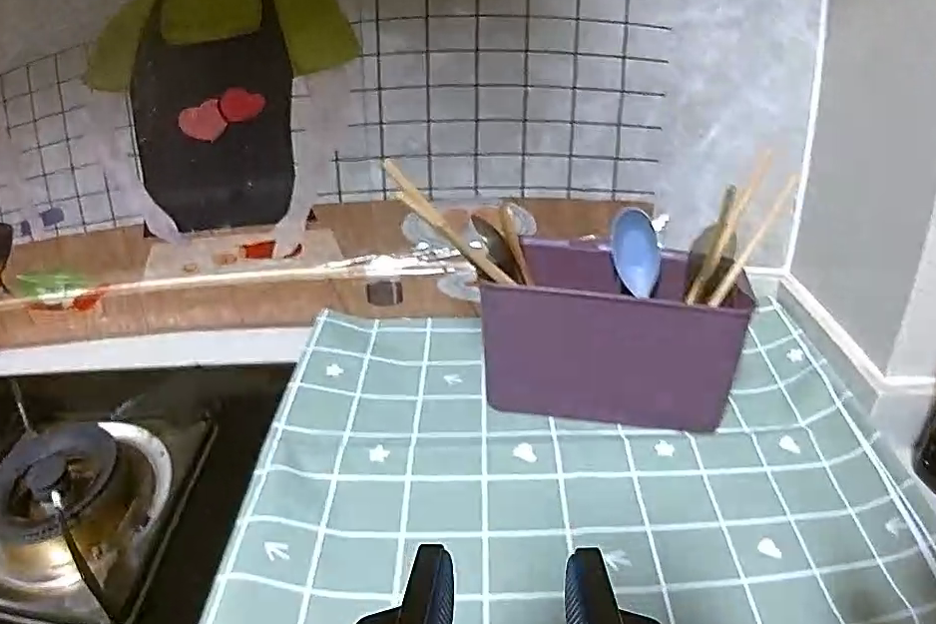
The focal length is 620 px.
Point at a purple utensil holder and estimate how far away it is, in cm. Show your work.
Position in the image: (571, 346)
Edge pixels: (481, 319), (742, 348)
Apparent size = √((742 - 481)² + (348 - 319)²) = 263 px
Actual size ≈ 18.1 cm
Distance from the camera = focal length × actual size / apparent size = 620 × 18.1 / 263 = 42.7 cm
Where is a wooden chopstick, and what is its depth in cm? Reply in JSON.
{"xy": [415, 203], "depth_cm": 38.7}
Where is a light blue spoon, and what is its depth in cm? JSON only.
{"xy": [638, 257], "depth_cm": 43.2}
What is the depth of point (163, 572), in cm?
31.9
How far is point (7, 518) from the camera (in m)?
0.302
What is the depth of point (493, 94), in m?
0.468
